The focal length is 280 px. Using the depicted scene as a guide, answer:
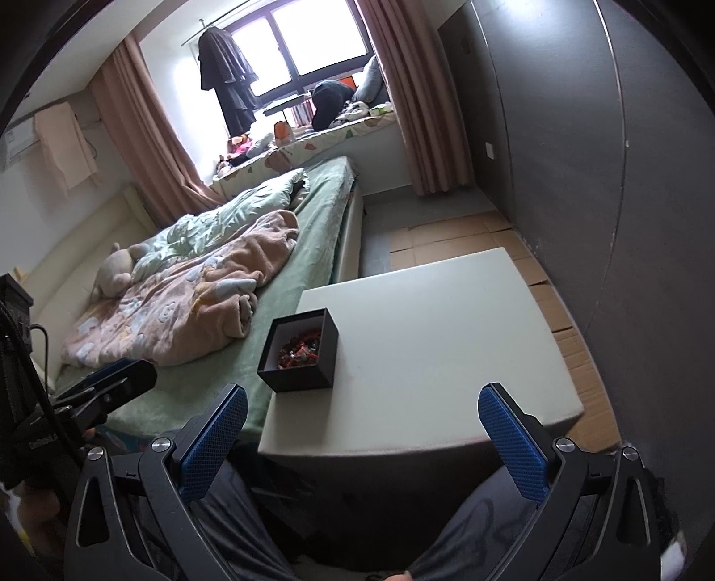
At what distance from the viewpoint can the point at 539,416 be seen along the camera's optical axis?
0.254 m

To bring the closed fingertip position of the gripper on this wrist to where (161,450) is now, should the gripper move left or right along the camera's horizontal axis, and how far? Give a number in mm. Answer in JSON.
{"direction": "left", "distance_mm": 62}

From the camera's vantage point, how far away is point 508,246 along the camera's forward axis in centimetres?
114.3

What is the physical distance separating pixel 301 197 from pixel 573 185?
1.023 metres

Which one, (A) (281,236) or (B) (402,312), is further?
(A) (281,236)

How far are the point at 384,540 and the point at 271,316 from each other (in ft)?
2.030

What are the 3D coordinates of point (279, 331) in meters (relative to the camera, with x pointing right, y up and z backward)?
(-0.141, -0.040, -0.461)

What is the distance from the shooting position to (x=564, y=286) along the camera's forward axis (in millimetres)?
807

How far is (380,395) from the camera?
36.0 centimetres

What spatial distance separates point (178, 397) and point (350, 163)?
61.26 inches

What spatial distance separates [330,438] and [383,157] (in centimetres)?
180.2

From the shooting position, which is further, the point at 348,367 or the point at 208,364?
the point at 208,364

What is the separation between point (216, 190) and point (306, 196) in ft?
4.184

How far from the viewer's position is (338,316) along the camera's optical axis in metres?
0.506

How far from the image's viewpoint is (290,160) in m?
1.694

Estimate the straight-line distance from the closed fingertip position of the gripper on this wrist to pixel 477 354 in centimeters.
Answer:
27.4

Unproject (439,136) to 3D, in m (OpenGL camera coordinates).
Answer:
(0.479, 1.059, -1.419)

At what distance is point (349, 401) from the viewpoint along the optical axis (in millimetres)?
367

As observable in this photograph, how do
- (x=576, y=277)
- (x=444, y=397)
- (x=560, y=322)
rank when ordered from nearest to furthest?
(x=444, y=397), (x=576, y=277), (x=560, y=322)

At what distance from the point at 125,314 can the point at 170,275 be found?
34.3 centimetres

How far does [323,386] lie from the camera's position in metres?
0.391

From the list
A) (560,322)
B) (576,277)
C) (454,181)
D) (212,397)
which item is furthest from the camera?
(454,181)

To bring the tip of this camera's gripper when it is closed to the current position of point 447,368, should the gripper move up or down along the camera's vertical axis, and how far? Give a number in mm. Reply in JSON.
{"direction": "down", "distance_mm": 45}

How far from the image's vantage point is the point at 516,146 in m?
0.869

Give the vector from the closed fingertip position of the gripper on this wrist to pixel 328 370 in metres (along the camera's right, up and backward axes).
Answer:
(-0.049, -0.054, -0.264)

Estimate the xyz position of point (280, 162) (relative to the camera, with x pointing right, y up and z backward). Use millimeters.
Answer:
(-575, 1030, -1707)

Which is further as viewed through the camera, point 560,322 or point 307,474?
point 560,322
